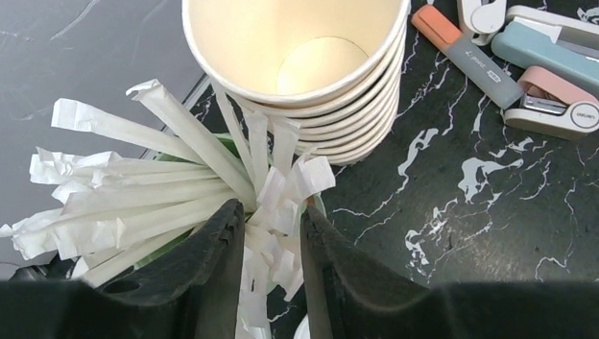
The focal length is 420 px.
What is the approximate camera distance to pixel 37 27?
27.4 cm

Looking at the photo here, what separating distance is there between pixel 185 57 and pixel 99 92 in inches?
3.77

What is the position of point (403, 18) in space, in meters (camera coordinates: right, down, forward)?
(0.037, -0.053, 0.148)

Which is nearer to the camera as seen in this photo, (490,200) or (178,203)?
(178,203)

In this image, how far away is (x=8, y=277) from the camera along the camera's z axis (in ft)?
1.383

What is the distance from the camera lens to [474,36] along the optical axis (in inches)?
14.82

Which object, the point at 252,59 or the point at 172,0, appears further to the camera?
the point at 172,0

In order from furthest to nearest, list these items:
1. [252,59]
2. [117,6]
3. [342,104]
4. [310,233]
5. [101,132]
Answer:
[117,6], [252,59], [101,132], [342,104], [310,233]

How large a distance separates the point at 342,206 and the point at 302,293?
8.6 cm

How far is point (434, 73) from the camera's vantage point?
15.17 inches

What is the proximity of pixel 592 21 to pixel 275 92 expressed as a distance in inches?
11.85

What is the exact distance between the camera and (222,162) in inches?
9.23

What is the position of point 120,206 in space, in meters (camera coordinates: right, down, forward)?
(-0.085, 0.018, 0.193)

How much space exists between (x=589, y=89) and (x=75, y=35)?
405mm

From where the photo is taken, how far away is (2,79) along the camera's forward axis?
0.276 metres

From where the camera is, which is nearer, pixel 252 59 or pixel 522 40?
pixel 252 59

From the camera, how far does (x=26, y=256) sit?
0.589 ft

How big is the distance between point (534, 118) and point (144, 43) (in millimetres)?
335

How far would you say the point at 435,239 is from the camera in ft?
1.199

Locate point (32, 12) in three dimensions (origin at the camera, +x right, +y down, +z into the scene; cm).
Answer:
(-17.9, -10.5, 26.4)

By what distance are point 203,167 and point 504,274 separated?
267mm

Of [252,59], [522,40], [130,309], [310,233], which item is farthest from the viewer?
[522,40]

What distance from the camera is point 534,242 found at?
35.2 cm
